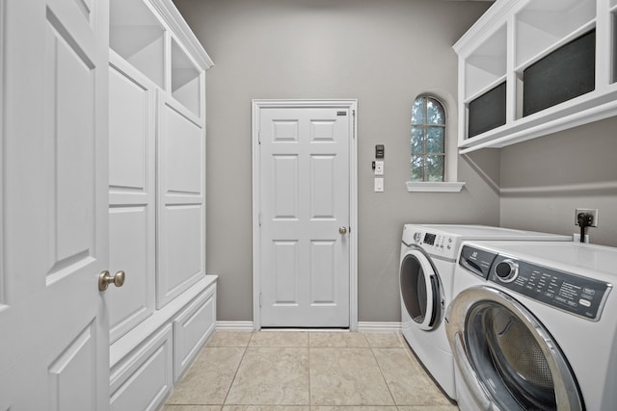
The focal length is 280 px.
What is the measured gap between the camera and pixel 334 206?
7.65 ft

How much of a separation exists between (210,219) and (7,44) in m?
1.96

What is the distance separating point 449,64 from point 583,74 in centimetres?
119

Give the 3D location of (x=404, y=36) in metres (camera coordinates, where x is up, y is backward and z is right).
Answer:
(1.43, -2.33, 0.81)

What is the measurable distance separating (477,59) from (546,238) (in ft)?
5.06

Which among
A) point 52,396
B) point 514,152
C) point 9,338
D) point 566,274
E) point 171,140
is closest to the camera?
point 9,338

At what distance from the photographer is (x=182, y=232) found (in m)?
1.90

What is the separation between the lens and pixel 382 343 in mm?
2184

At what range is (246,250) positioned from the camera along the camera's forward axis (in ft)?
7.75

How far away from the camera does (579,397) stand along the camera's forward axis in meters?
0.80

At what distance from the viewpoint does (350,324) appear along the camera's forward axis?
2.34m

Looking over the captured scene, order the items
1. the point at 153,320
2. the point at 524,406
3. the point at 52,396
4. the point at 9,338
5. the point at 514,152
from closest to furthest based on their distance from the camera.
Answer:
1. the point at 9,338
2. the point at 52,396
3. the point at 524,406
4. the point at 153,320
5. the point at 514,152

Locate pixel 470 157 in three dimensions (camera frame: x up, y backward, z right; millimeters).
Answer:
(412, -2359, 1390)

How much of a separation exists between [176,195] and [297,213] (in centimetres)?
94

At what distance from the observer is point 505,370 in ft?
3.80

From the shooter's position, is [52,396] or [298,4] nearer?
[52,396]

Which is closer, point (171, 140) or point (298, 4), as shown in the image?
point (171, 140)

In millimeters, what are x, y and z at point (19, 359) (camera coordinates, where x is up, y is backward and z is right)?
(-265, -474, -497)

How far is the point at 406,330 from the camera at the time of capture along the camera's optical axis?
2.12 m

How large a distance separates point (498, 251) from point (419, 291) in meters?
0.88

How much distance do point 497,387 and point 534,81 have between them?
1.61 m

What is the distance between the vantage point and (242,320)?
7.78 feet

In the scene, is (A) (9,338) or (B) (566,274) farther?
(B) (566,274)
